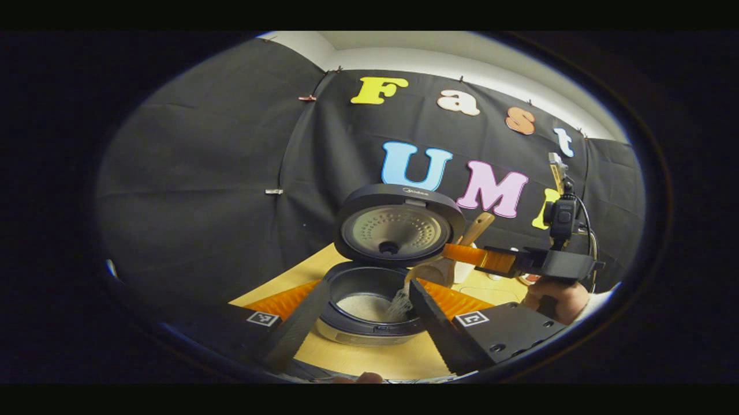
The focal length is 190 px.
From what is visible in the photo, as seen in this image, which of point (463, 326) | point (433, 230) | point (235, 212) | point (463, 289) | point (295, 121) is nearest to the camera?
point (463, 326)

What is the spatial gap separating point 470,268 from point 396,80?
1.045 meters

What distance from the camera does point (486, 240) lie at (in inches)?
32.59

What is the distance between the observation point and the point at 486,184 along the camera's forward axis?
757mm

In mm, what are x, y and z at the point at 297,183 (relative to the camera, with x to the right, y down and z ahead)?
(-391, -153, 929)

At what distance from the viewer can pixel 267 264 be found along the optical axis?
967 mm

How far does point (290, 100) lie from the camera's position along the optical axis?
749 mm

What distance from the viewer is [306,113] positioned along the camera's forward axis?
823 millimetres

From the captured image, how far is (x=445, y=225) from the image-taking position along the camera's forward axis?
0.307 metres

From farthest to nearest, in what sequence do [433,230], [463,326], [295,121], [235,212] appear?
[295,121]
[235,212]
[433,230]
[463,326]

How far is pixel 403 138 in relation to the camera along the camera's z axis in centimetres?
80.5

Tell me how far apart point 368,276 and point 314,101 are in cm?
97.8

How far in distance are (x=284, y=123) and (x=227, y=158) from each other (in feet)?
1.231

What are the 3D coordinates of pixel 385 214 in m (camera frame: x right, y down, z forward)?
(0.027, 0.013, 0.316)

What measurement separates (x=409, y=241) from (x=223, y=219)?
0.807 metres

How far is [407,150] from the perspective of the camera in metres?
0.807

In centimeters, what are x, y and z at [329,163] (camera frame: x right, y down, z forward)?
(-19.9, -24.8, 87.2)

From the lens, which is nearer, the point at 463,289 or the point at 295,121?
the point at 463,289

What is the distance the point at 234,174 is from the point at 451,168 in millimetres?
1001

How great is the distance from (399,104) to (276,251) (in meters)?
1.187

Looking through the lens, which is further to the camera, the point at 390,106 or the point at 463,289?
the point at 390,106

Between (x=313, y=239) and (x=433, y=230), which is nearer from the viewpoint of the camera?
(x=433, y=230)

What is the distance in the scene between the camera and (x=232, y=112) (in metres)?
0.509
